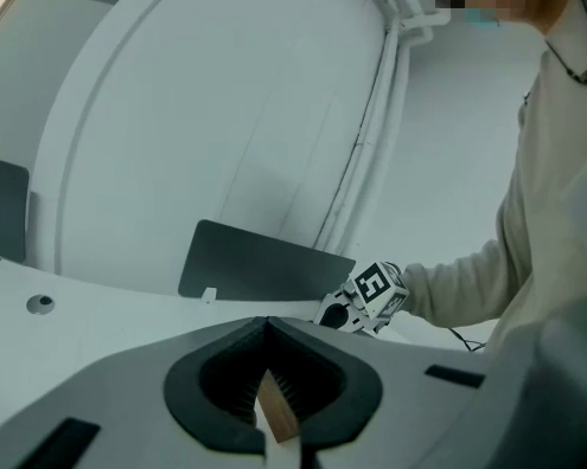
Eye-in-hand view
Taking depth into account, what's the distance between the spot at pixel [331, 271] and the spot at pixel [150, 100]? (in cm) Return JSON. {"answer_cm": 93.5}
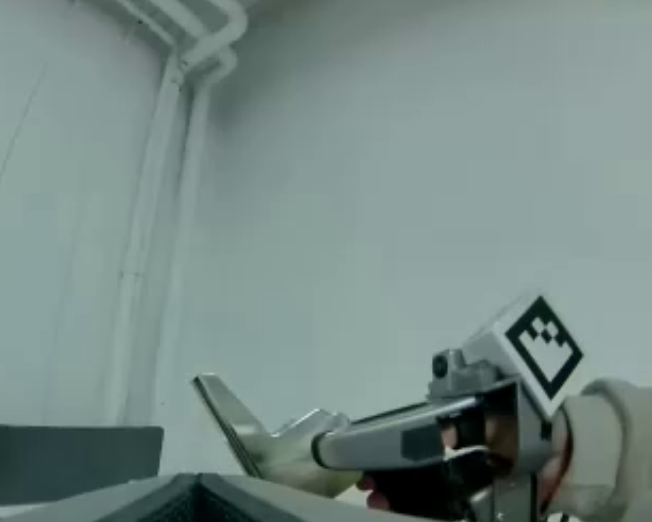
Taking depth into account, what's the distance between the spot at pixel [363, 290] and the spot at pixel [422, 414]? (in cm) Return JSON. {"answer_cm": 98.2}
